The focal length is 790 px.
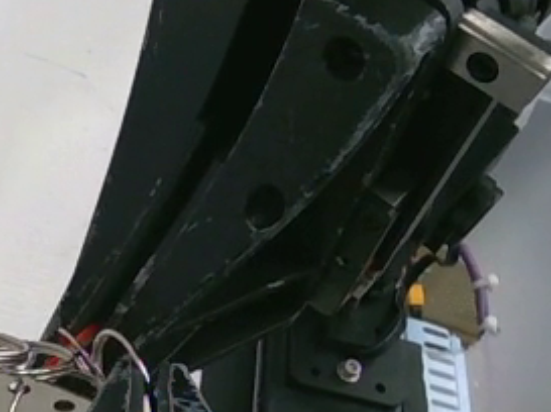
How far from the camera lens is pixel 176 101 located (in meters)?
0.150

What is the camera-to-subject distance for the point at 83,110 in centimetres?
52.7

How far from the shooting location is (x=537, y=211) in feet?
2.059

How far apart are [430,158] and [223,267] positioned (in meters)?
0.046

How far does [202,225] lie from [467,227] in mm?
280

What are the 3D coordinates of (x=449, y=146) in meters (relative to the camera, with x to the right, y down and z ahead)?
(0.032, -0.011, 0.159)

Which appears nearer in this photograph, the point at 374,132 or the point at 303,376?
the point at 374,132

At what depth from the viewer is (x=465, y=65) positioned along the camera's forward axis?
14.5 cm

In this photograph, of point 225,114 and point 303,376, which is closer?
point 225,114

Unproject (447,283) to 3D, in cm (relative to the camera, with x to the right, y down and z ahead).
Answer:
(11.1, 5.2, 54.0)

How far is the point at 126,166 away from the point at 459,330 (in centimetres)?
39.5

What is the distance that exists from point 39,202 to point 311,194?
349 mm

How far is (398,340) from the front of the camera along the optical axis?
48.0cm

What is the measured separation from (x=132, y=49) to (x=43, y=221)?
18.2cm

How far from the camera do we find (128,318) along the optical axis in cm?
16.4

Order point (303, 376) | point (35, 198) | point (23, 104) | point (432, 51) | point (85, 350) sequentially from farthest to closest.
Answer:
point (23, 104) > point (35, 198) > point (303, 376) > point (85, 350) > point (432, 51)

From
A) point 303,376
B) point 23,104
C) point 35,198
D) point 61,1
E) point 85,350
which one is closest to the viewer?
point 85,350

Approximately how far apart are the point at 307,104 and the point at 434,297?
0.410 metres

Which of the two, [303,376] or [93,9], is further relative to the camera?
[93,9]

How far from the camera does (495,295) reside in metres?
0.549

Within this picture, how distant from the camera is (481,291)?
1.769 feet

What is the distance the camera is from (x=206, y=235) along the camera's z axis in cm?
15.5

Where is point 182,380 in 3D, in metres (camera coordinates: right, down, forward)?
(-0.016, 0.029, 0.130)
